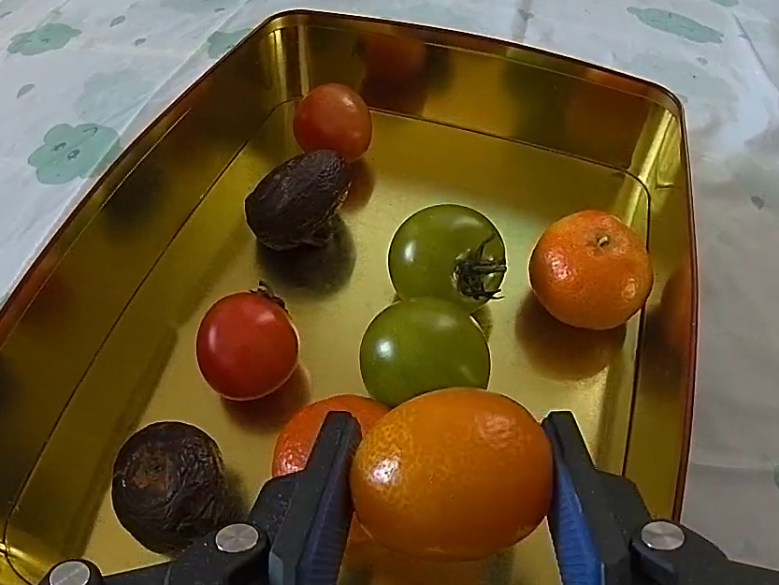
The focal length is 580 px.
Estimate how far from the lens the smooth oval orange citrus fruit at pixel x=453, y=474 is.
92 millimeters.
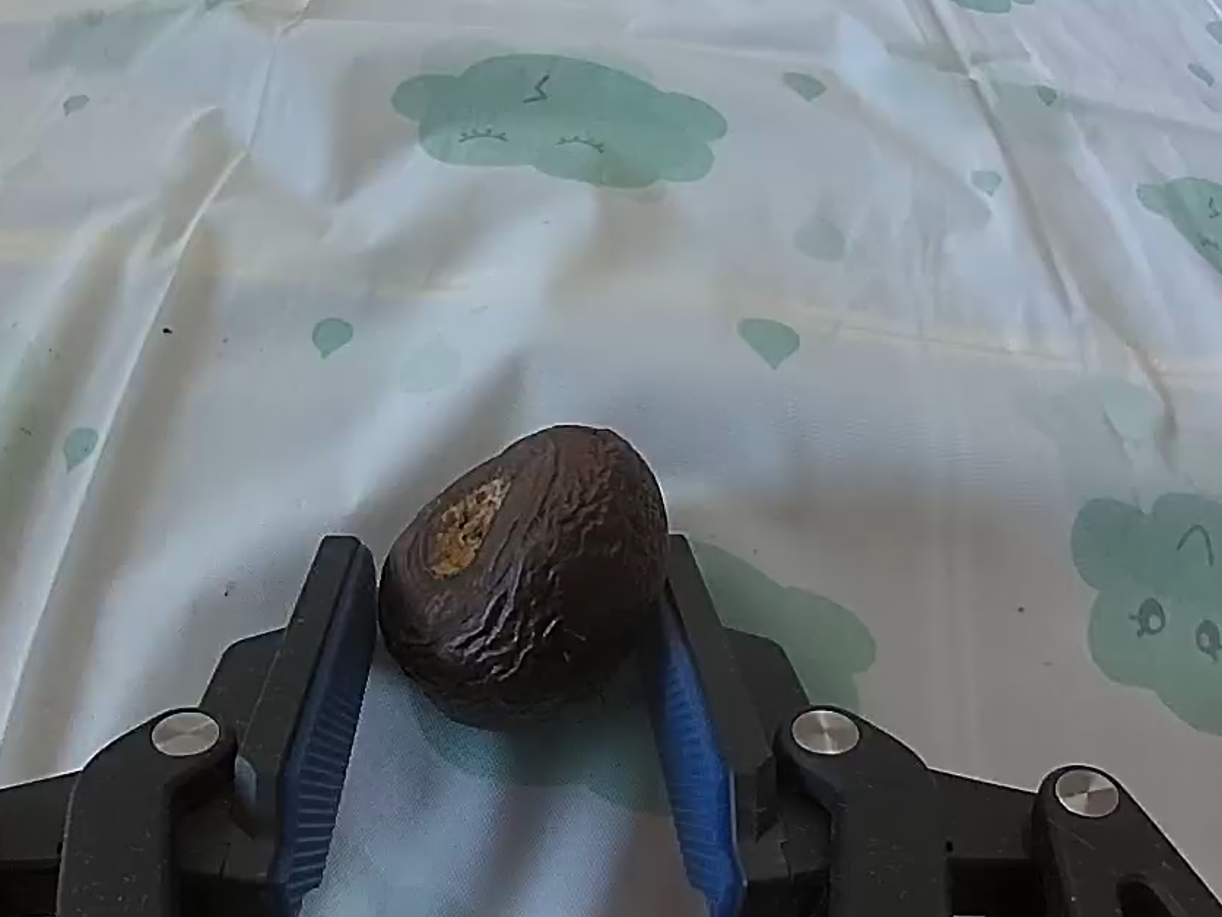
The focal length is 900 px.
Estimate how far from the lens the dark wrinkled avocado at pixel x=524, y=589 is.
98 millimeters.
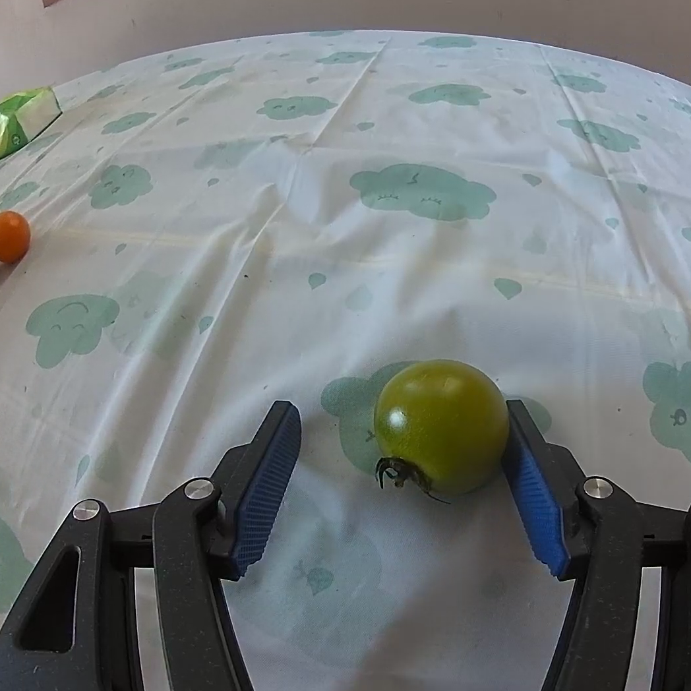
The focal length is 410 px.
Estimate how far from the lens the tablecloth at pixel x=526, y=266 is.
168 millimeters.
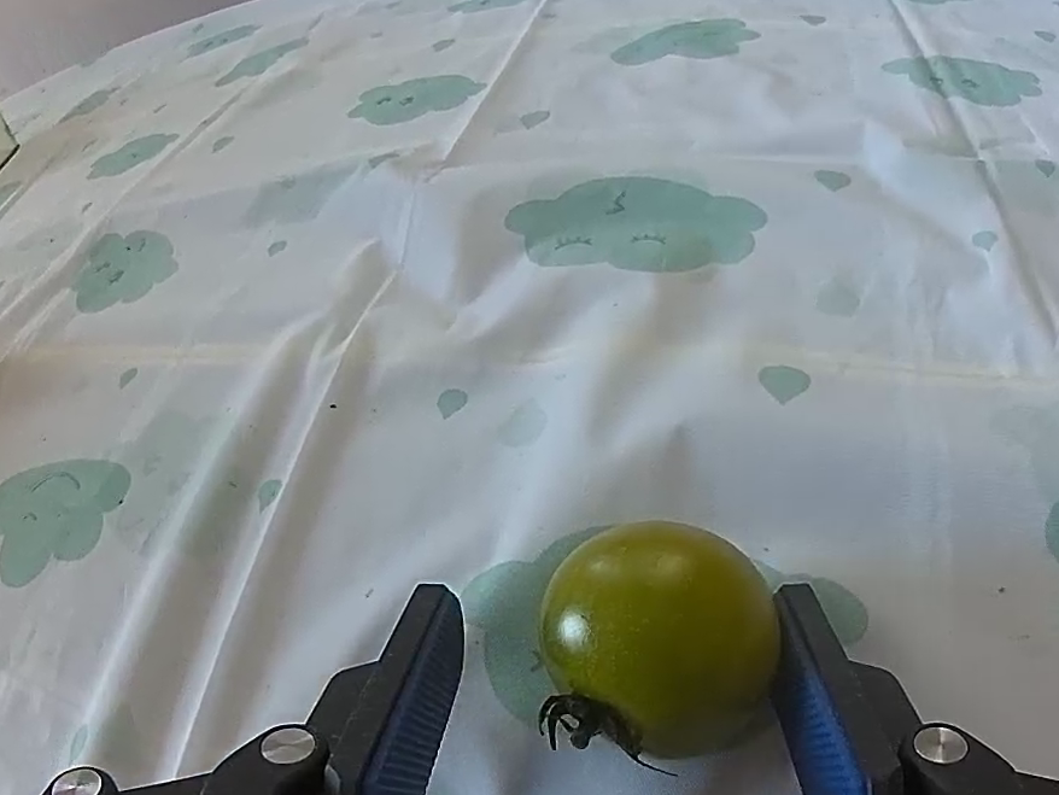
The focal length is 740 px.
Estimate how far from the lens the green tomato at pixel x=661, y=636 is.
98 millimeters.
